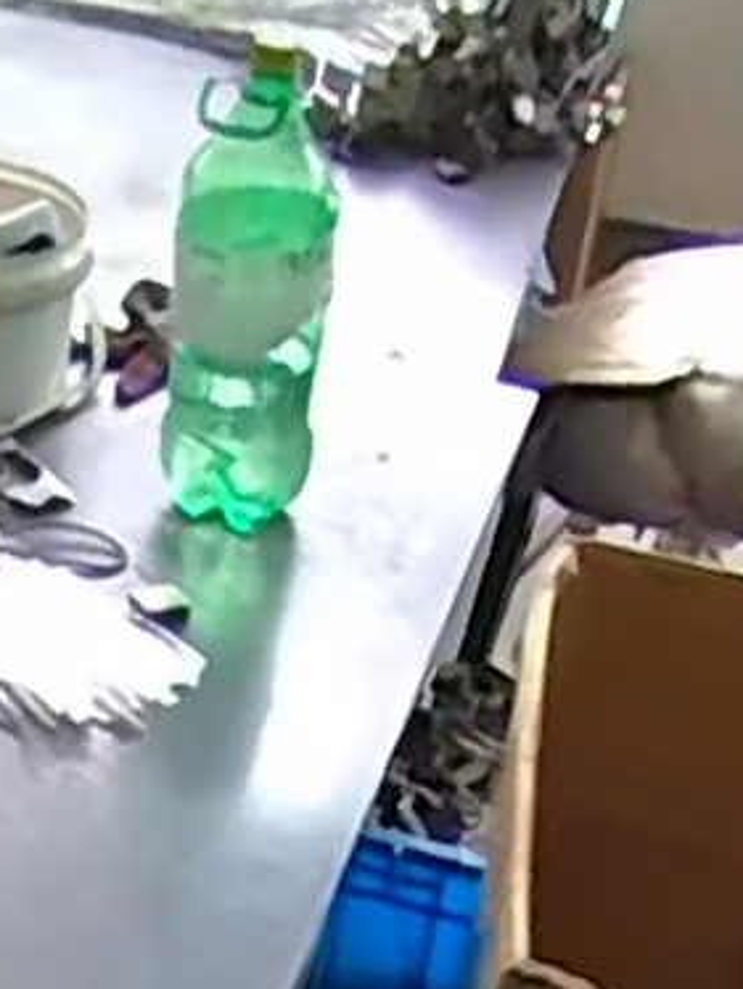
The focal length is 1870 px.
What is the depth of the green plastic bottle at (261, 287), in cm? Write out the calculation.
Endpoints: (276, 43), (228, 528)
Real size ~ 30.8 cm
Size in pixels = sqrt((276 - 228)**2 + (528 - 43)**2) = 487 px
Distance = focal length * real size / size in pixels = 1870 * 30.8 / 487 = 118.3 cm
